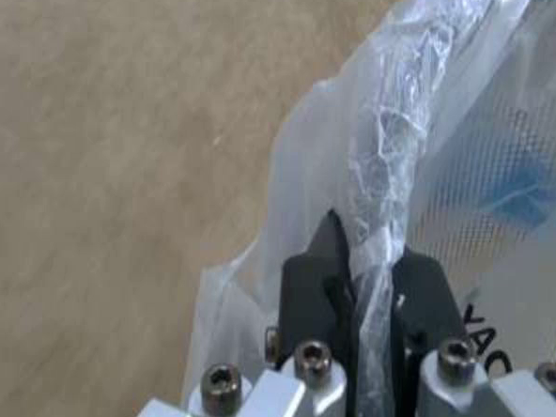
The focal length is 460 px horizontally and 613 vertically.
The depth of the spot at x=66, y=182 is 41 cm.
Measured from the camera, the farther of the spot at x=455, y=23 and the spot at x=146, y=322 is the spot at x=146, y=322.
Comparing the spot at x=68, y=273 and the spot at x=539, y=339, the more distant object is the spot at x=68, y=273.
Between the spot at x=280, y=395 and the spot at x=96, y=358, the lens is nearest to the spot at x=280, y=395.
